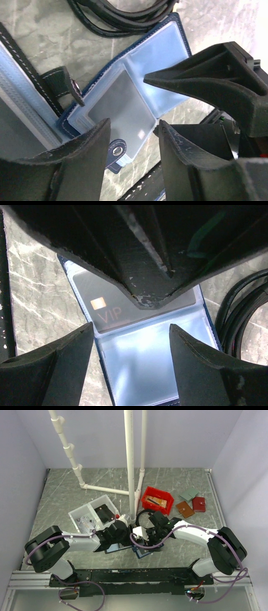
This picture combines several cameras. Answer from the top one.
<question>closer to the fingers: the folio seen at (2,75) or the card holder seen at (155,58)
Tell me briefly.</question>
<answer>The card holder is the closer one.</answer>
